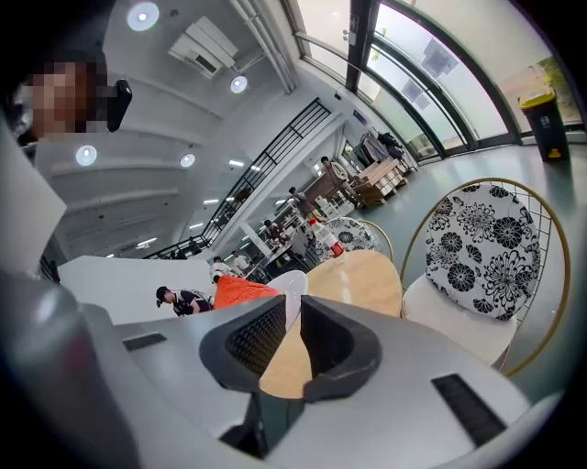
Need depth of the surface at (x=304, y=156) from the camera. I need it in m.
~3.933 meters
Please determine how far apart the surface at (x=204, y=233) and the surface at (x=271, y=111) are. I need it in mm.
~5660 millimeters
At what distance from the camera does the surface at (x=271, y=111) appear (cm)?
~375.2 centimeters
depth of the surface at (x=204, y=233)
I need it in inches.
~223.5 inches
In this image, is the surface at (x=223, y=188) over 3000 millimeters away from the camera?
yes
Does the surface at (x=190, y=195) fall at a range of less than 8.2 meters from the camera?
yes
